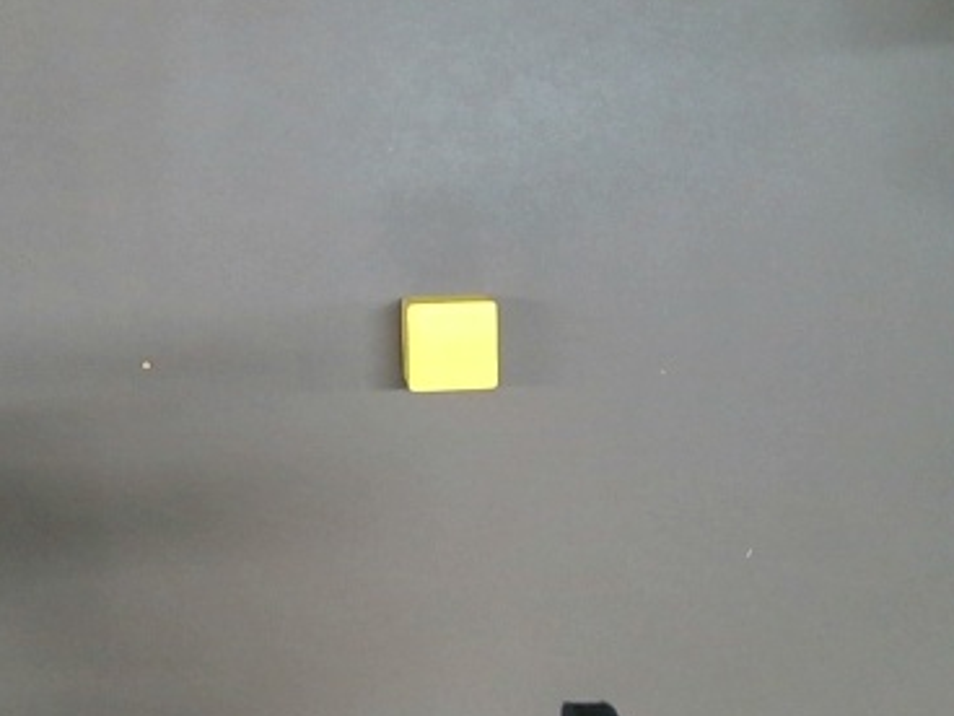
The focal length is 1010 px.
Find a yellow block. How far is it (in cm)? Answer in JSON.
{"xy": [449, 330], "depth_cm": 55.8}
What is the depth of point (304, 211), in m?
0.59
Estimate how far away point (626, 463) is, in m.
0.61
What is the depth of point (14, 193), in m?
0.59
